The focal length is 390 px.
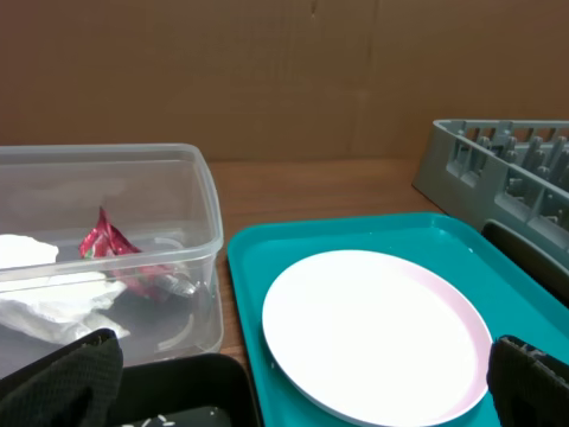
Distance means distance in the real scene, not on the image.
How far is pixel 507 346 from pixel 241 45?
0.539 meters

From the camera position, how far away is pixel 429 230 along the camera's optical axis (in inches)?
18.83

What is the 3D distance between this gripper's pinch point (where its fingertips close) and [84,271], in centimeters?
17.2

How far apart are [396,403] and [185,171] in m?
0.275

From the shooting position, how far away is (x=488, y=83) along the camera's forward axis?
67.5 centimetres

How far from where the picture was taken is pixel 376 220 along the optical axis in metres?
0.467

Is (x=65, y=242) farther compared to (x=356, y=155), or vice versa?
(x=356, y=155)

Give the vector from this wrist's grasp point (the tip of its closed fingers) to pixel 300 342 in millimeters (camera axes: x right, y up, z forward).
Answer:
(8, -67, 208)

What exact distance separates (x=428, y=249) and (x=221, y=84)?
366 millimetres

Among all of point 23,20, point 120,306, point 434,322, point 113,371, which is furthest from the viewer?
point 23,20

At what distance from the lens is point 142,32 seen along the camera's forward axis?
0.505 meters

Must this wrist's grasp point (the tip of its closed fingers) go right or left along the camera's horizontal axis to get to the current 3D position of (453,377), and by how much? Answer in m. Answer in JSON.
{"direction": "right", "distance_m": 0.123}

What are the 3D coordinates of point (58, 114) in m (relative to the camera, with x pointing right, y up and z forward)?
(-0.302, 0.133, 0.532)

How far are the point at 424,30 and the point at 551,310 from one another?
0.453 m

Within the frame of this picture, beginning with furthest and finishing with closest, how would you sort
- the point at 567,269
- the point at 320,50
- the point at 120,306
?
1. the point at 320,50
2. the point at 567,269
3. the point at 120,306

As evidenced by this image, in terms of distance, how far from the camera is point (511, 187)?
0.438 meters

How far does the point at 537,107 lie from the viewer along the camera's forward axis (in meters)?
0.732

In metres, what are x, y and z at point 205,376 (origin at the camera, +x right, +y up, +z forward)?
(-0.050, -0.104, 0.248)

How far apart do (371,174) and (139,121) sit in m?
0.362

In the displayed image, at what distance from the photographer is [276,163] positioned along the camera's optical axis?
0.632 m

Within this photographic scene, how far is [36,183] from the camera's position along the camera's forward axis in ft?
1.184

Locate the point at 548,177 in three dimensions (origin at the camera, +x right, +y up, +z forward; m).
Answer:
(0.423, 0.058, 0.590)

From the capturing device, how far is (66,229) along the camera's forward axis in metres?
0.393

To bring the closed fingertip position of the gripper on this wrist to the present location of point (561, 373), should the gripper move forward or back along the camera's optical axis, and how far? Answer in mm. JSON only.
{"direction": "back", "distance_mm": 26}

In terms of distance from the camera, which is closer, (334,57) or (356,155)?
(334,57)

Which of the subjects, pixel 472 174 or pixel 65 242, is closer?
pixel 65 242

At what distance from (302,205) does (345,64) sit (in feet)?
0.794
